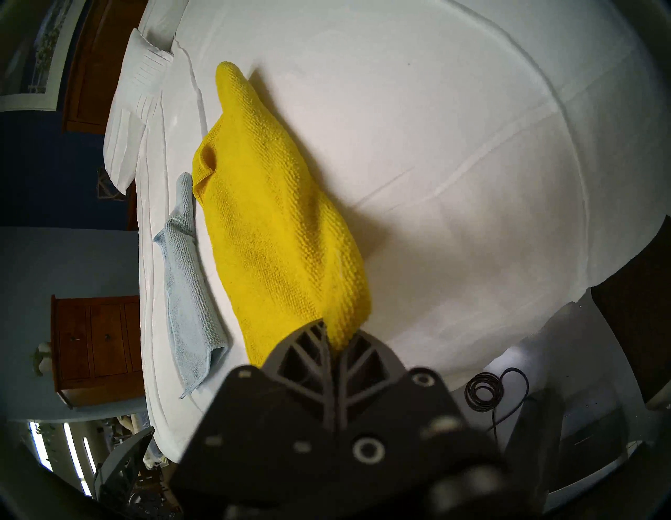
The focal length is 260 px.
The spot at <346, 37> closer than 0.06 metres to the lens? Write 1 for yes and 0 for no. 0
Depth-wise, which is further back, the spot at <322, 309> or the spot at <212, 42>? Reply in plain English. I think the spot at <212, 42>.
Check which of the spot at <360, 200> and the spot at <276, 15> is farther from the camera. Reply in plain English. Looks like the spot at <276, 15>.
